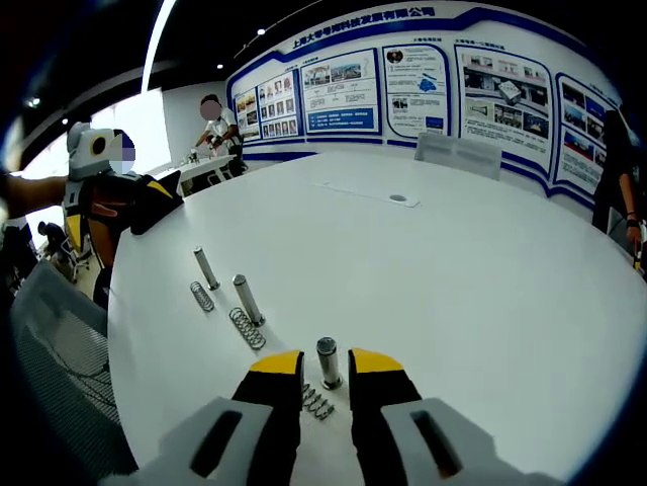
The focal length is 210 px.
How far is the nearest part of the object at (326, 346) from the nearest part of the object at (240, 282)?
84 mm
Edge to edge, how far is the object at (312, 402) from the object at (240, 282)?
77 mm
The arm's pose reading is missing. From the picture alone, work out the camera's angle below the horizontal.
31°
